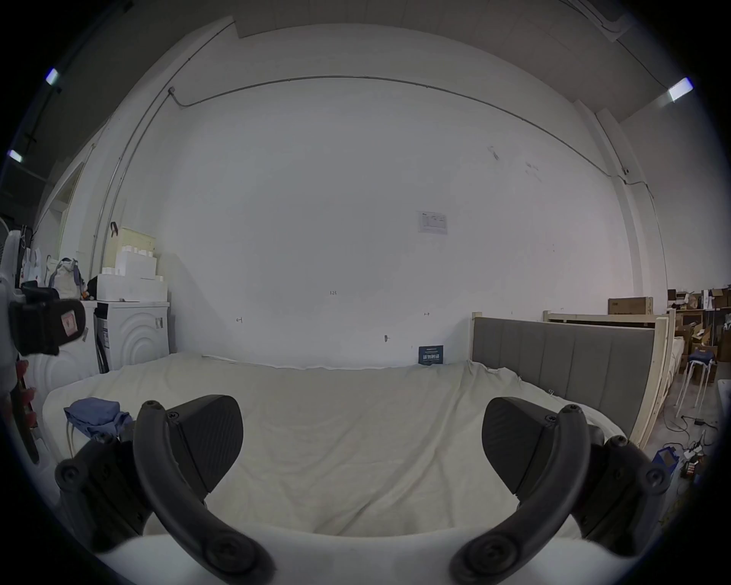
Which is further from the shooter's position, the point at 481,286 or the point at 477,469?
the point at 481,286

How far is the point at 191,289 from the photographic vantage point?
1.261 m

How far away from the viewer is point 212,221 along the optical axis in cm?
130.1

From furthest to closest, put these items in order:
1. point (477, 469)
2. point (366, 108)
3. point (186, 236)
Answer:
point (366, 108) > point (186, 236) > point (477, 469)

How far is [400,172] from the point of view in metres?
1.437

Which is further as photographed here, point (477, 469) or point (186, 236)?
point (186, 236)

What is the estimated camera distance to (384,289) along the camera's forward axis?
1.371 meters

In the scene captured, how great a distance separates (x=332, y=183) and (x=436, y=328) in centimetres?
123.5

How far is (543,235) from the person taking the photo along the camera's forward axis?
153.1 cm

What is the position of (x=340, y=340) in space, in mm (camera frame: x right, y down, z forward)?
(-157, 296, 1324)

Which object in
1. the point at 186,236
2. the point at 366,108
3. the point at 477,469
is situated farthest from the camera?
the point at 366,108

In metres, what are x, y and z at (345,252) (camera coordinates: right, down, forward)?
(-0.132, -0.258, 1.367)

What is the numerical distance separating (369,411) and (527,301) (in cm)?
158.0

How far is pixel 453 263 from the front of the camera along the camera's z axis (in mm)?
1424

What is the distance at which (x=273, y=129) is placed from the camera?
4.496ft

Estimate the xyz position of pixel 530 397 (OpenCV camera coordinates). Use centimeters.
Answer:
(61.5, 39.1, 58.9)

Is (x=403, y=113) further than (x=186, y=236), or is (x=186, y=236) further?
(x=403, y=113)

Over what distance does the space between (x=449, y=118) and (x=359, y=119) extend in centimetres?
89.3

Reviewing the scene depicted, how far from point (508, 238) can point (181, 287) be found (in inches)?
102.41

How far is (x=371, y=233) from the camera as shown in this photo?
1.389 m

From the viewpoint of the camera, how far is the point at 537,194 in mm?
1562

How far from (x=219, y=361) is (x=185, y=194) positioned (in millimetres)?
1422

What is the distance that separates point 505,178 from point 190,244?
2714 millimetres
